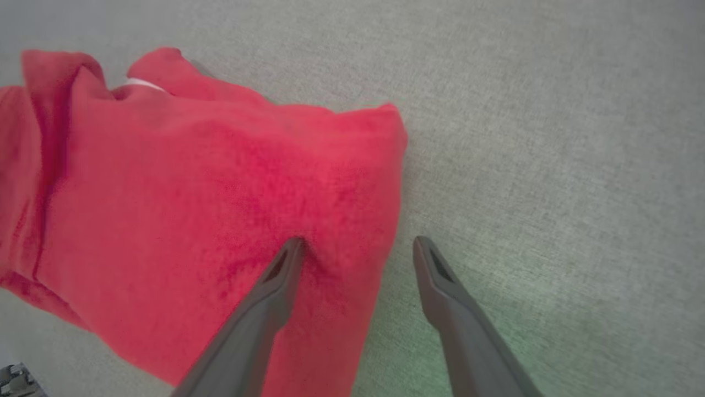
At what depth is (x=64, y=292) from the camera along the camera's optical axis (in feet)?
0.41

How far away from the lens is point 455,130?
0.14 meters

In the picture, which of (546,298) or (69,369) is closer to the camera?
(546,298)

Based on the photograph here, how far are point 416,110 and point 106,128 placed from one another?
155 mm

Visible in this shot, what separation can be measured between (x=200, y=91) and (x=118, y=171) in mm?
58

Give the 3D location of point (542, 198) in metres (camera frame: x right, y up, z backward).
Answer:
(0.091, 0.000, -0.128)

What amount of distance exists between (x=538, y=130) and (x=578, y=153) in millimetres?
21

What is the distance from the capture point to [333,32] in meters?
0.18

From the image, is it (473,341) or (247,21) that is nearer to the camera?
(473,341)

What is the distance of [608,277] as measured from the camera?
0.378ft

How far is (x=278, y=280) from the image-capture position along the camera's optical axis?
3.29 inches

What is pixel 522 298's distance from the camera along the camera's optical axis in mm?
118

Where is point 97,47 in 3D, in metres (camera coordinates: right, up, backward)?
(-0.222, 0.132, -0.225)

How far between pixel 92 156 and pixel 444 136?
17.5cm

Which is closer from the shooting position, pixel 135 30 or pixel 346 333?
pixel 346 333

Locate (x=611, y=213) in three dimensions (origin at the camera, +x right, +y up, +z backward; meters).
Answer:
(0.120, -0.007, -0.123)

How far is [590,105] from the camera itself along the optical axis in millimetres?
141

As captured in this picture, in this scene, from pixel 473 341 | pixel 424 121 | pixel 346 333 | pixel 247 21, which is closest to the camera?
pixel 473 341

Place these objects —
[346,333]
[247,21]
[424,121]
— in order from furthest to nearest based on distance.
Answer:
[247,21] > [424,121] > [346,333]

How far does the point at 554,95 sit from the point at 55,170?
262mm

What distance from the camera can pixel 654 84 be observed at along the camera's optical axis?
5.61 inches

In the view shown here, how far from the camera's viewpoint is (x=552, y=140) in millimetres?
137

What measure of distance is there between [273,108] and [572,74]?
0.17 meters
